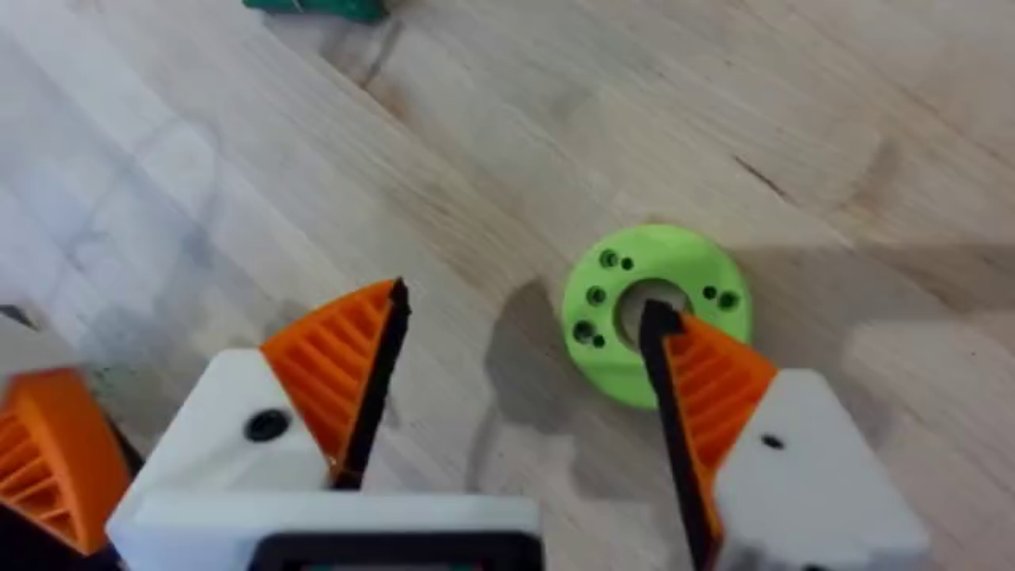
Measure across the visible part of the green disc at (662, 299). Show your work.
Physical span ≈ 8.7 cm
Edge pixels: (574, 360), (727, 255)
Span in the image = √((727 − 574)² + (360 − 255)²) = 186 px
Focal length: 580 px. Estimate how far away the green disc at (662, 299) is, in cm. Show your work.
Depth = focal length × physical span ÷ span in the image = 580 × 8.7 ÷ 186 = 27.1 cm
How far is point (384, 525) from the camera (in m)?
0.112
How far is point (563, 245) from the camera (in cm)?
30.6
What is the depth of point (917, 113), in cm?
25.9
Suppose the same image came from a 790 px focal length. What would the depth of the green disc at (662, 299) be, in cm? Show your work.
Depth = focal length × physical span ÷ span in the image = 790 × 8.7 ÷ 186 = 37.0 cm
